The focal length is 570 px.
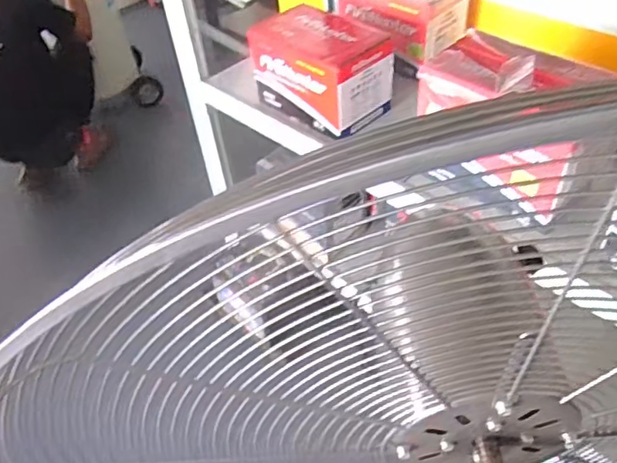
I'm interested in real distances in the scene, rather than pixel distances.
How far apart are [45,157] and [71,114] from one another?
7.80 inches

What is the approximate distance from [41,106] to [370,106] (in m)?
1.437

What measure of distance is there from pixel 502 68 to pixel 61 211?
1962 millimetres

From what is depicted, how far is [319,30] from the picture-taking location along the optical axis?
50.29 inches

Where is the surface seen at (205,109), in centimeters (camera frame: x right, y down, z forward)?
(-28.0, -33.2, 156.3)

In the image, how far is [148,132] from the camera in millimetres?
2766

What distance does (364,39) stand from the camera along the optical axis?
4.048 ft

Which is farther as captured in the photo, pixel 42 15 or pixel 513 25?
pixel 42 15

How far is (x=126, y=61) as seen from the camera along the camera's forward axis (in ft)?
8.492

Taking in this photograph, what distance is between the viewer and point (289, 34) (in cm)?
129.0

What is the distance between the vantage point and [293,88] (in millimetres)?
1291

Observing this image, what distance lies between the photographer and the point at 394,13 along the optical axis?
1374 mm

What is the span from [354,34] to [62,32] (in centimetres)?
138.6

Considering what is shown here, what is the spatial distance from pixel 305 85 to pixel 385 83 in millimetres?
187

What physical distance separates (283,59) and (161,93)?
161.1 cm

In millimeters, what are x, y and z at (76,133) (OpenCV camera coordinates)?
(-918, -390, 2297)

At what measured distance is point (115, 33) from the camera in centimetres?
249.1

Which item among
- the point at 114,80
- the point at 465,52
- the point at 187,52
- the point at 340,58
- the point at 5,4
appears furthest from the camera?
the point at 114,80

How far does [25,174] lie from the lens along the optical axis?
2.192 meters

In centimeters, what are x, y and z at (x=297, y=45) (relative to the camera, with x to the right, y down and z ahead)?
(-2.3, -41.1, 126.7)

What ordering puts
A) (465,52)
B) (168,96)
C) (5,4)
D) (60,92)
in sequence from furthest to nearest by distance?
1. (168,96)
2. (60,92)
3. (5,4)
4. (465,52)

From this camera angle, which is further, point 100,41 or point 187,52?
point 100,41

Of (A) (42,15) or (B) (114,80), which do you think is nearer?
(A) (42,15)
